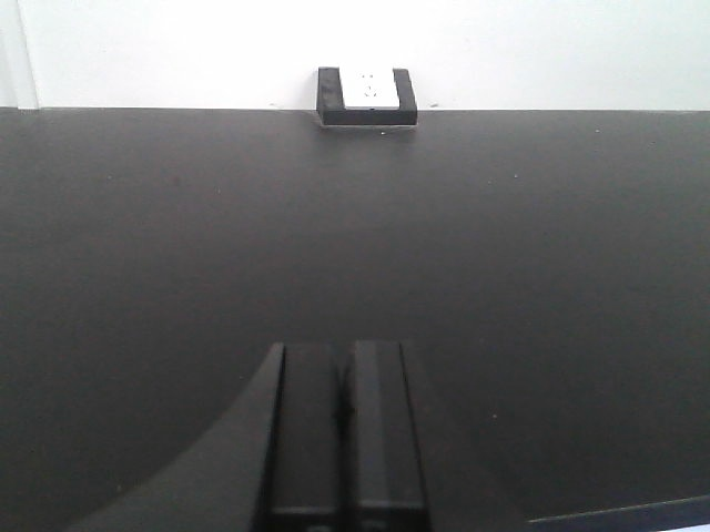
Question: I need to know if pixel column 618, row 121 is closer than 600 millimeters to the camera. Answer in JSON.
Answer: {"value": false}

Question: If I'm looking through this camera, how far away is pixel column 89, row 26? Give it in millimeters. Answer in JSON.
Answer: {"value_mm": 780}

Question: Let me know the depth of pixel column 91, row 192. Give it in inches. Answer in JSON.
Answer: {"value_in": 22.5}

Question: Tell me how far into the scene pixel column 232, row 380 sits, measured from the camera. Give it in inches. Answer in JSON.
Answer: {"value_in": 13.3}

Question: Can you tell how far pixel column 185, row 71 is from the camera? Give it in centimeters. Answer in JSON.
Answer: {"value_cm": 83.2}

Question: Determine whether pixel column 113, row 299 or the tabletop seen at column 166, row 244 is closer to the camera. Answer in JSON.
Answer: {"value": "pixel column 113, row 299"}

